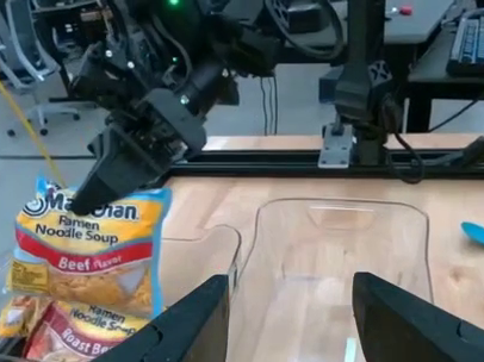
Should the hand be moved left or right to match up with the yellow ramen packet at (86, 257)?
Left!
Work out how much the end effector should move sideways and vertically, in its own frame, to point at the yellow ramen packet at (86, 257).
Shift 156 mm to the left and 92 mm down.
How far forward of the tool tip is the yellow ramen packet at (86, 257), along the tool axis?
206 mm ahead.
